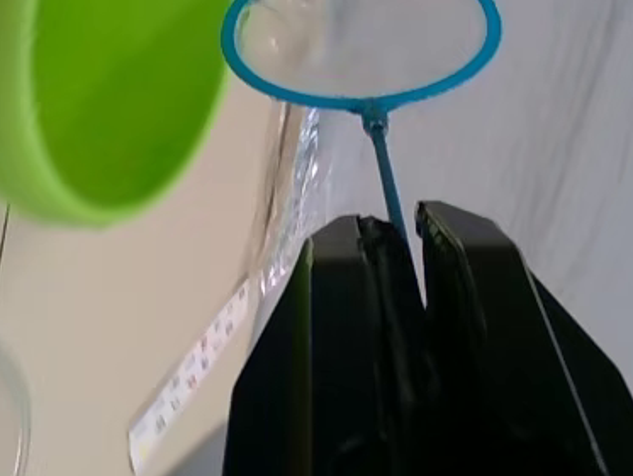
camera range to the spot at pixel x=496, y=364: 0.061 meters
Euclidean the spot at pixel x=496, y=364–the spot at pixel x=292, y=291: 0.022 meters
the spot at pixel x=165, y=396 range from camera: 0.604 meters
